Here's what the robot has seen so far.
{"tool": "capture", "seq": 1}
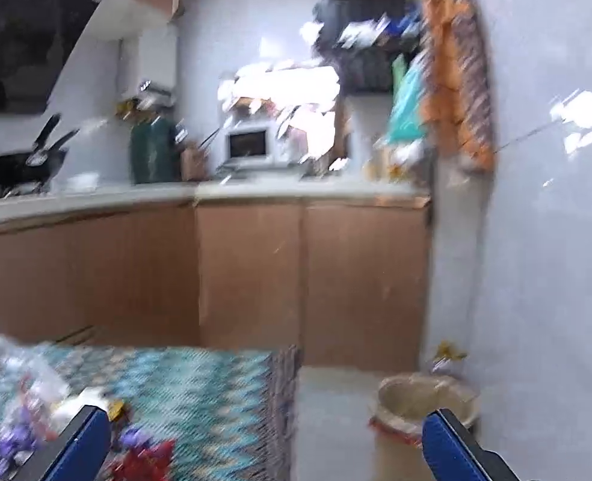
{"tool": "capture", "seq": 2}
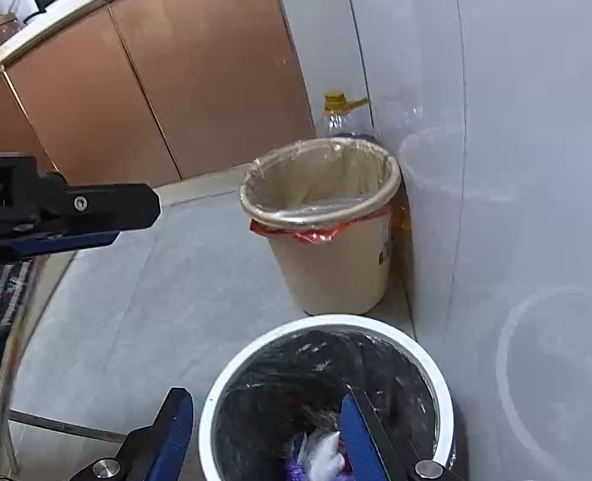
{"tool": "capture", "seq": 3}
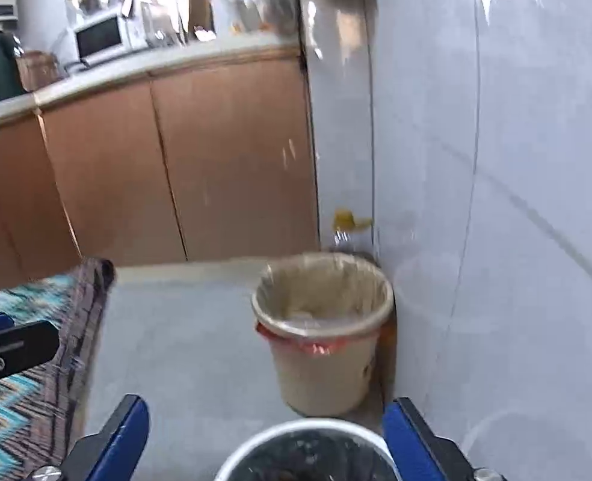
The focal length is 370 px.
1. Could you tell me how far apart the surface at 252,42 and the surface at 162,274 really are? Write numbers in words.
Eighty-three centimetres
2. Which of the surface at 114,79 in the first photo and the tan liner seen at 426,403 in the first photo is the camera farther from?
The surface at 114,79 in the first photo
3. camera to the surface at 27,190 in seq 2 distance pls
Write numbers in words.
Seven centimetres
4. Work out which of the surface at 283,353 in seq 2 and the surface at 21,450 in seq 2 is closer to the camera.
The surface at 283,353 in seq 2
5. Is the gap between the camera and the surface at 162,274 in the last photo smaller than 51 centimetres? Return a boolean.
False
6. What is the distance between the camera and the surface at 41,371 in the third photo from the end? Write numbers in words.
Thirty-seven centimetres
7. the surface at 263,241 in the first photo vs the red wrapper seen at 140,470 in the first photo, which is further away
The surface at 263,241 in the first photo
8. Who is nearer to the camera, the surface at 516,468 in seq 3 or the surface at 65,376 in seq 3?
The surface at 516,468 in seq 3
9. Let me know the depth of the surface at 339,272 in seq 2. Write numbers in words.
Sixty-one centimetres
